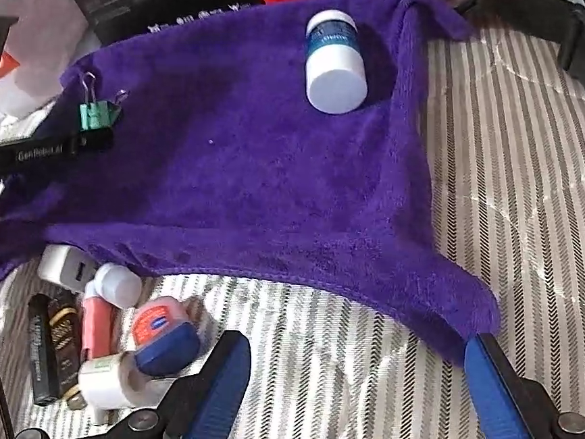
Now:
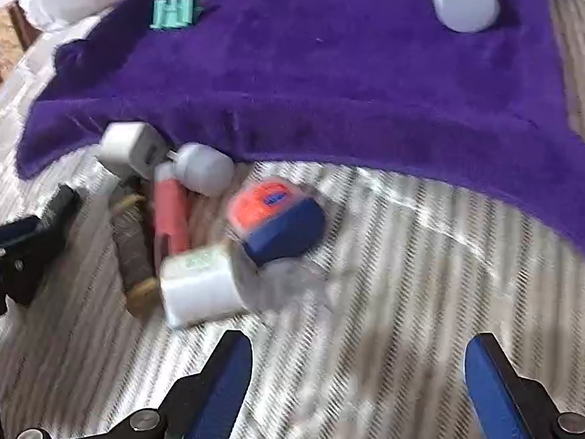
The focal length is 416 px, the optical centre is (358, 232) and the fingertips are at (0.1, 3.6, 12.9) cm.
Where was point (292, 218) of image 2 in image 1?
[171, 340]
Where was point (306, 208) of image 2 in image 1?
[181, 332]
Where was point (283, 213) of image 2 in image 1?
[163, 335]
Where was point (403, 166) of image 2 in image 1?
[269, 277]
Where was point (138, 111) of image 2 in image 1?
[63, 237]
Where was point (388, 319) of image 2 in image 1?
[259, 414]
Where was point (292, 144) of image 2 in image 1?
[181, 263]
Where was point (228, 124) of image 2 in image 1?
[127, 251]
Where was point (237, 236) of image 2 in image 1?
[131, 353]
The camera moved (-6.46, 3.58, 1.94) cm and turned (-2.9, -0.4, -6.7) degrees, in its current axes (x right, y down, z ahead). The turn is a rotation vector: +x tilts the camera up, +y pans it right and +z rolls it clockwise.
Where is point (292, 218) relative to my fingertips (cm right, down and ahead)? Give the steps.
Match in image 1: (171, 340)
Lens distortion: too large to triangulate
Depth ≈ 16.3 cm
Right of the camera = (x - centre x) * depth / focal length = (292 - 358) * 16.3 / 416 = -2.6 cm
Down from the camera = (y - centre y) * depth / focal length = (218 - 232) * 16.3 / 416 = -0.5 cm
Offset = (right, down, depth) - fingertips = (-2.6, -0.5, 16.3) - (0.1, 3.6, 12.9) = (-2.7, -4.1, 3.4) cm
Between the fingers? no
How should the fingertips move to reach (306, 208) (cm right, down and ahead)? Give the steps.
Match in image 1: (181, 332)
Lens distortion: too large to triangulate
Depth ≈ 16.6 cm
Right of the camera = (x - centre x) * depth / focal length = (306 - 358) * 16.6 / 416 = -2.1 cm
Down from the camera = (y - centre y) * depth / focal length = (208 - 232) * 16.6 / 416 = -1.0 cm
Offset = (right, down, depth) - fingertips = (-2.1, -1.0, 16.6) - (0.1, 3.6, 12.9) = (-2.2, -4.6, 3.7) cm
Between the fingers? no
